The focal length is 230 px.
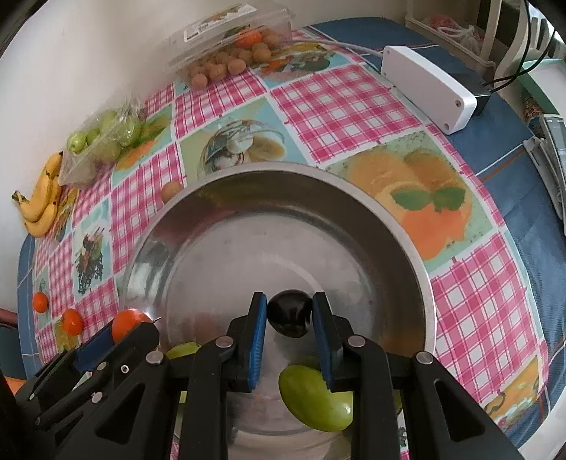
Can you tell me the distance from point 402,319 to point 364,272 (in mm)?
43

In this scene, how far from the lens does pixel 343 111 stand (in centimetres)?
20.5

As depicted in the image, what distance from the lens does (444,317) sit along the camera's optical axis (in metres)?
0.126

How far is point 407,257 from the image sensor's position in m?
0.119

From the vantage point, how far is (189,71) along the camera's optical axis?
24.2 centimetres

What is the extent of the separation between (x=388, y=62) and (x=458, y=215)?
18.6 cm

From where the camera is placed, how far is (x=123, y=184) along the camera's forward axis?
9.79 inches

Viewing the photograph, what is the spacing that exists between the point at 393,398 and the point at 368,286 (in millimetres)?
104

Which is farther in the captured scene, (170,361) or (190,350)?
(190,350)

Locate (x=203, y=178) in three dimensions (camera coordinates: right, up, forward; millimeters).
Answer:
(-63, 41, 170)

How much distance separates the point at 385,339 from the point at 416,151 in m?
0.161

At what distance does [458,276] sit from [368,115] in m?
0.171

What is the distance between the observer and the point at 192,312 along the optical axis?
0.172 metres

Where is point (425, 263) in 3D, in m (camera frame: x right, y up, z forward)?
(0.106, -0.023, 0.144)

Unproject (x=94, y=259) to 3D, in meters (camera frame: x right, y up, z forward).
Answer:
(-0.252, -0.035, 0.226)

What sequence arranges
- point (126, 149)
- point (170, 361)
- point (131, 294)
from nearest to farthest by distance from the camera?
point (170, 361) → point (131, 294) → point (126, 149)

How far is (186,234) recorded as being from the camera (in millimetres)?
185

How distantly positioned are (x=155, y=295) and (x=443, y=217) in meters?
0.254

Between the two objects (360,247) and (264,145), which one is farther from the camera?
(264,145)

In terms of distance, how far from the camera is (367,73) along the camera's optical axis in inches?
8.59

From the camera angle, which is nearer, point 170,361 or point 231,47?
point 170,361

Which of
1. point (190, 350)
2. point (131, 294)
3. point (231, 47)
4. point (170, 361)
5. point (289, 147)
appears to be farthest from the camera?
point (231, 47)

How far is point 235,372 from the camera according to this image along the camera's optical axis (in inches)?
2.56
